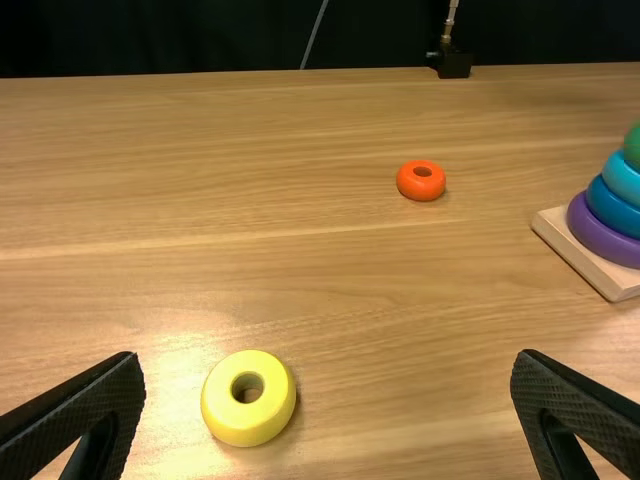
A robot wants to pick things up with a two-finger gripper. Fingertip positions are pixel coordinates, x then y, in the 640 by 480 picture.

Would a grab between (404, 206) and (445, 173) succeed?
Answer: Yes

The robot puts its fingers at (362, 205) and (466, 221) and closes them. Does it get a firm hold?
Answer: No

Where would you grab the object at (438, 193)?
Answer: [[384, 179], [455, 193]]

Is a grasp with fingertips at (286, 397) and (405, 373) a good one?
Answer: No

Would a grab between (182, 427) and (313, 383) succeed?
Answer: Yes

